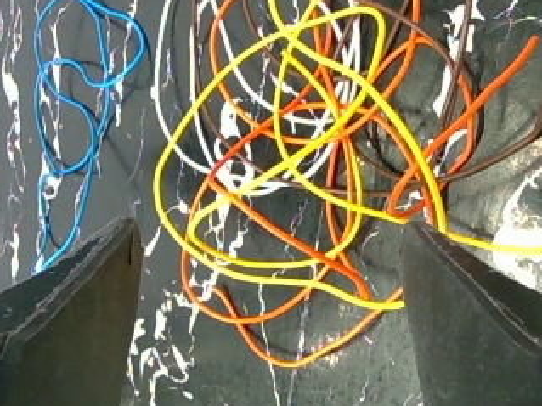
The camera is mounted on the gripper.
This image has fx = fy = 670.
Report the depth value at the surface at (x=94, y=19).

The surface at (x=94, y=19) sits about 35.0 cm away.

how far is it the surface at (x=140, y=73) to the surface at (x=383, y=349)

About 17.7 cm apart.

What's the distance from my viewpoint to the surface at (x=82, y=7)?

Around 35.8 cm.

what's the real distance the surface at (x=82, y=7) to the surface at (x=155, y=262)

The distance is about 14.8 cm.

